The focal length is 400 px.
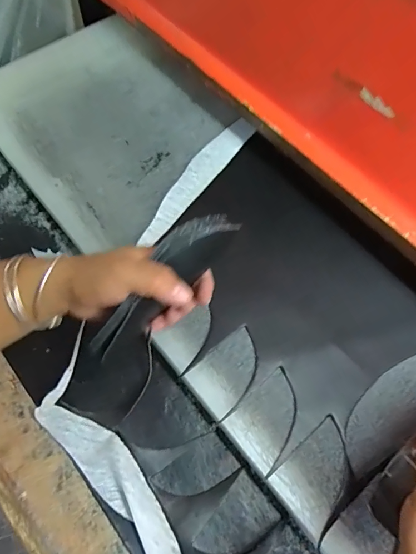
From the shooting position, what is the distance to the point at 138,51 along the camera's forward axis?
0.60 metres

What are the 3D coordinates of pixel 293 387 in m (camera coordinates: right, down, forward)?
(0.091, 0.118, 0.431)

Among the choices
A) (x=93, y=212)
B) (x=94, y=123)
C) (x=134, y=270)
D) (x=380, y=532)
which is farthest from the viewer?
(x=94, y=123)

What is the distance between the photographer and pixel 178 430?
0.44 metres

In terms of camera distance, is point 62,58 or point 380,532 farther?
point 62,58

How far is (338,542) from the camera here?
1.231 ft

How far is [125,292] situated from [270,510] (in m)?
0.29

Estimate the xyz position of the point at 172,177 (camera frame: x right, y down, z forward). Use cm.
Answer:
(-4.7, -13.1, 52.3)

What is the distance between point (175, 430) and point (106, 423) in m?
0.07

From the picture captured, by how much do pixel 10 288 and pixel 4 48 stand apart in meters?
0.49

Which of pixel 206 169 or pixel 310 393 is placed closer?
pixel 310 393

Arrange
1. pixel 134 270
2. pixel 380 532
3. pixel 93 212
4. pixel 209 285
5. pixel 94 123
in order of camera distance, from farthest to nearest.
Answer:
pixel 94 123
pixel 93 212
pixel 380 532
pixel 209 285
pixel 134 270

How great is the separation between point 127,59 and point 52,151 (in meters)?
0.20

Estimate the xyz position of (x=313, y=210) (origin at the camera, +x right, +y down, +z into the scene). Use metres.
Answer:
(0.148, -0.094, 0.566)

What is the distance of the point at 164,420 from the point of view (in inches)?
17.35

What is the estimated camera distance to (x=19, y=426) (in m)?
0.41

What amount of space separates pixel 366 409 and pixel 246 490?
15.1cm

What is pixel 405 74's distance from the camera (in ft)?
1.16

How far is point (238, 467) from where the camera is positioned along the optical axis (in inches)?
16.84

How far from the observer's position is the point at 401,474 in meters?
0.34

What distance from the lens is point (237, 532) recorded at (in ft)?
1.32

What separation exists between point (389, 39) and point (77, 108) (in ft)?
1.31

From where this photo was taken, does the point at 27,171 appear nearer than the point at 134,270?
No
